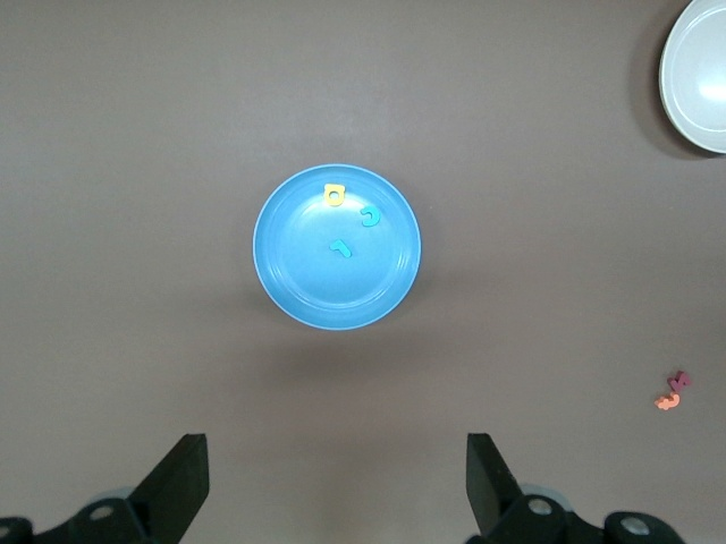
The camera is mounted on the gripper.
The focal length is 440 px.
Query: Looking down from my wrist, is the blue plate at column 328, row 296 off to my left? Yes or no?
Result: Yes.
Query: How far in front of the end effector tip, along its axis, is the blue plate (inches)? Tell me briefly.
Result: Around 15.1 inches forward.
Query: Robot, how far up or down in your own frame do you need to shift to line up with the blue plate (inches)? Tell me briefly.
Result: Offset is 0.2 inches up.
